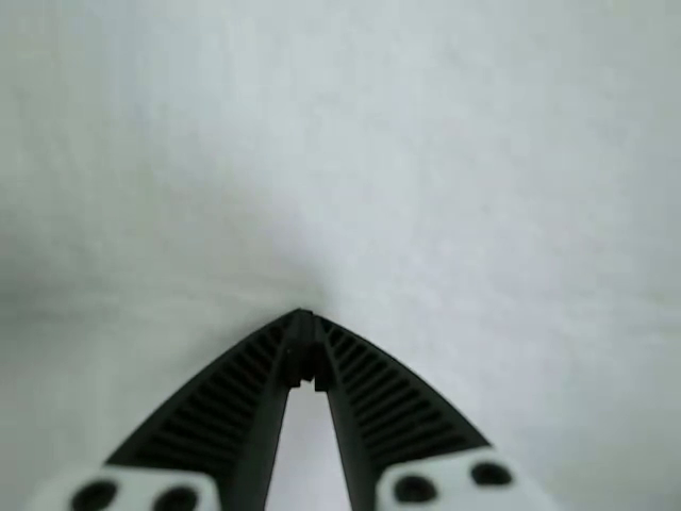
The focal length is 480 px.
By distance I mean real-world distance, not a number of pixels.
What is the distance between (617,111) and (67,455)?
16.8 cm

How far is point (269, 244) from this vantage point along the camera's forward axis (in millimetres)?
121

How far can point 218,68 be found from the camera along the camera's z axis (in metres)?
0.109

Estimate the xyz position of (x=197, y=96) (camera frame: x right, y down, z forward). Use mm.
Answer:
(-33, -36, 110)

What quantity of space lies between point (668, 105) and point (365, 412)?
0.321 ft

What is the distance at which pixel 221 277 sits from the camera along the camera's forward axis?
12.3 cm

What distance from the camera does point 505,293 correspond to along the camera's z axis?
12.5 cm

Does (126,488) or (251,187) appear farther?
(251,187)

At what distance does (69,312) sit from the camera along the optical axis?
12.5 centimetres

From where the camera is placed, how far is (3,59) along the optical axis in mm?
106

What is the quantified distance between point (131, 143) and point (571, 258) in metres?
0.111

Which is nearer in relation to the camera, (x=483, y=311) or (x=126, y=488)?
(x=126, y=488)

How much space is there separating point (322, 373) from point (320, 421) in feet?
0.086

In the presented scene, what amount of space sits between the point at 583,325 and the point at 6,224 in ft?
0.485

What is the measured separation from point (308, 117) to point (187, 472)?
3.03 inches

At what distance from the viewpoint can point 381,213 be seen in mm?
118

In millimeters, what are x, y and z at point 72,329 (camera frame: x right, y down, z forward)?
(-70, 19, 127)

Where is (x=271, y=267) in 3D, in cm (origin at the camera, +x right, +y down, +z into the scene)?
(-1.7, 0.3, 12.2)

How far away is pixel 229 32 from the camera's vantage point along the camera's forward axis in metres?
0.106

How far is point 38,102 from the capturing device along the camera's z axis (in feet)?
0.358
